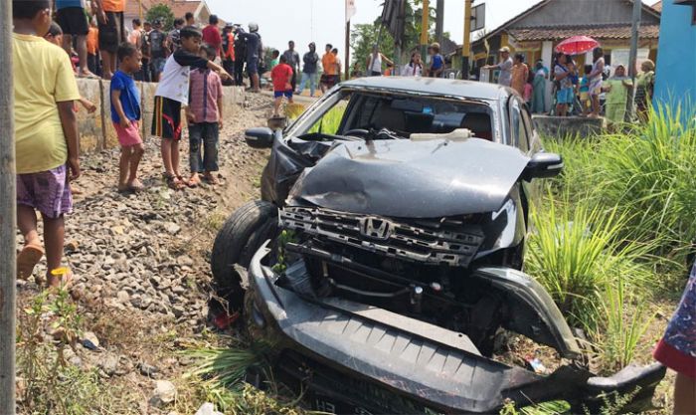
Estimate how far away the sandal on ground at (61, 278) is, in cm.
345.9
